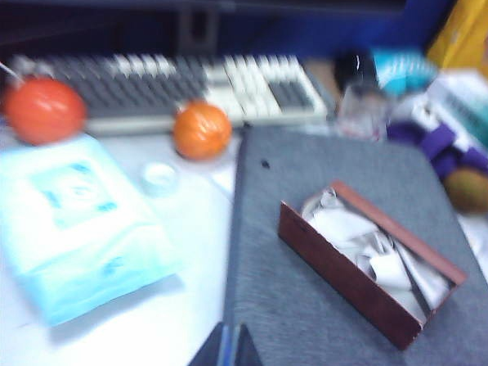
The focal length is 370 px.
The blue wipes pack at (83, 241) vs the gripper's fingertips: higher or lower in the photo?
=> Higher.
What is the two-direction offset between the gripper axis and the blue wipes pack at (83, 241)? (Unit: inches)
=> 6.0 inches to the left and 4.9 inches down.
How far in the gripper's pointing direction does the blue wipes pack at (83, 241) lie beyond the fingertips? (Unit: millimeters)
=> Around 194 millimeters.
